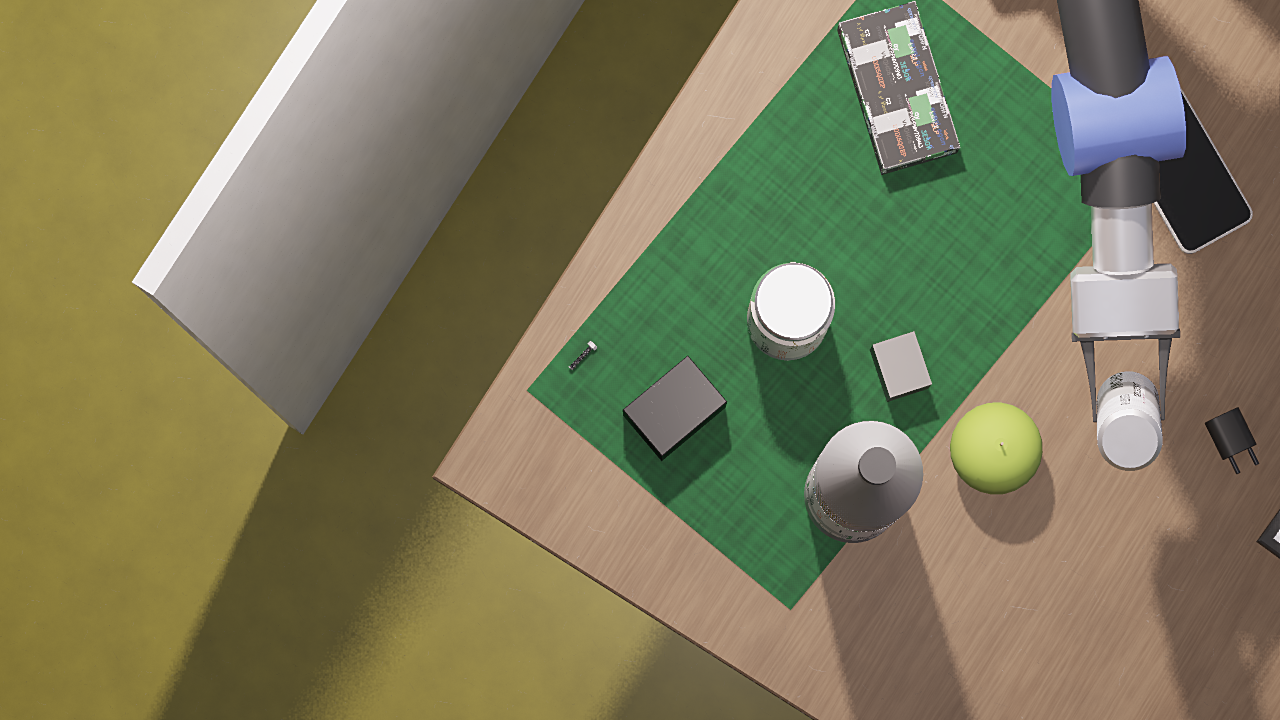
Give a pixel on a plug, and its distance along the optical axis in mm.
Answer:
(1231, 436), 2908 mm

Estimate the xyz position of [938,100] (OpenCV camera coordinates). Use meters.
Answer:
(0.272, -0.237, 2.935)

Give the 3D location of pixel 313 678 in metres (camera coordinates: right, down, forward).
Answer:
(-0.376, 0.366, 3.701)

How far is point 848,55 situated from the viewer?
2945mm

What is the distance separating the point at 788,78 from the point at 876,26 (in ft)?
0.313

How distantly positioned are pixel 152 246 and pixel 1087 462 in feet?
4.274

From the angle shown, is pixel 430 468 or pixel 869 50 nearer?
pixel 869 50

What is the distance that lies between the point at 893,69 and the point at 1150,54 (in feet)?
0.799

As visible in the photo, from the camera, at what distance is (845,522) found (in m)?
2.718

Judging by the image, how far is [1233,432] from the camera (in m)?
2.908

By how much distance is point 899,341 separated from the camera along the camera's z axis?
2.902 meters

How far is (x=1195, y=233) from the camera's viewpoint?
2946 millimetres

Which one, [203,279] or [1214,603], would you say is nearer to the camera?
[203,279]

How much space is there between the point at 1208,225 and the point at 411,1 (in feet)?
2.478

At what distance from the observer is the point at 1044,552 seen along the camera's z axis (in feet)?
9.578

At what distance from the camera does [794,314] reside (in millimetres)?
2810

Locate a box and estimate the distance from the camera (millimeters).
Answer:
(674,408), 2881 millimeters

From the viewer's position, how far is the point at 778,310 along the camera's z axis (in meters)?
2.811

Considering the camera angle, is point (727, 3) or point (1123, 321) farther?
point (727, 3)
